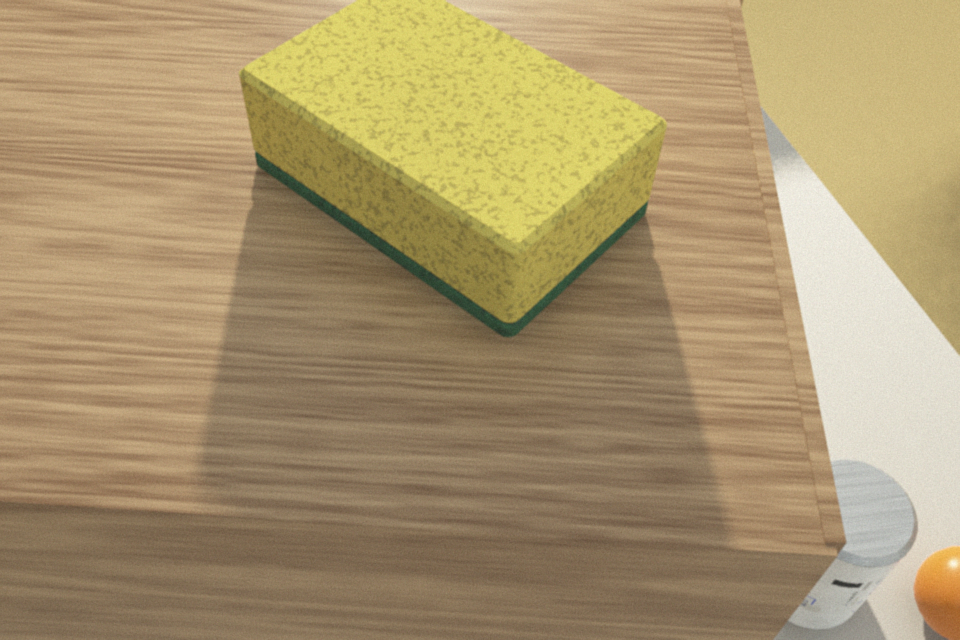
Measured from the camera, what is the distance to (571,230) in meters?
0.269

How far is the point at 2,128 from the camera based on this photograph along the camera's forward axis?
32.8 centimetres

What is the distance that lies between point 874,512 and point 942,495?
0.171m

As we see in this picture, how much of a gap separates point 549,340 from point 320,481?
0.078m

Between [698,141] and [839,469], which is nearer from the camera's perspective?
[698,141]

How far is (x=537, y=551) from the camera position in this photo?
9.80 inches

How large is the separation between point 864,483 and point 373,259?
422 millimetres

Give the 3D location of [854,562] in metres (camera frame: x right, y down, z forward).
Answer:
(0.222, 0.143, 0.568)

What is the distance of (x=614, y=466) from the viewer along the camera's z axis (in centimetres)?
25.5

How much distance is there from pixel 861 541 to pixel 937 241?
156.5cm

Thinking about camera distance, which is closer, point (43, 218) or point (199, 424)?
point (199, 424)

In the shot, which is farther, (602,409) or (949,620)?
(949,620)

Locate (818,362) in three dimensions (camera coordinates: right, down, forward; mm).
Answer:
(279, 35, 792)

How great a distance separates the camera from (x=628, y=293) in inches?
11.52

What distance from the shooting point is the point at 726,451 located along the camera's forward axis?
25.9 cm

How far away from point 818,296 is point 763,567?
2.077 feet

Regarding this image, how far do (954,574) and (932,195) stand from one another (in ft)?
5.266

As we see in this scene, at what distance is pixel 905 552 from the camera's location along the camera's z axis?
573mm

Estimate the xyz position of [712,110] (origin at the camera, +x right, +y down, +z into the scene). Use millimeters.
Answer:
(84, -76, 348)

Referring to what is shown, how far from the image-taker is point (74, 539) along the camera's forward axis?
0.258 metres

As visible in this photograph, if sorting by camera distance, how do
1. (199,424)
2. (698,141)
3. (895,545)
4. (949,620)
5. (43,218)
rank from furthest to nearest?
1. (949,620)
2. (895,545)
3. (698,141)
4. (43,218)
5. (199,424)

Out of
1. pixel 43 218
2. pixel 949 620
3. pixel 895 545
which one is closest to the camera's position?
pixel 43 218

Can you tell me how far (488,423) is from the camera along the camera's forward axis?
0.860 feet
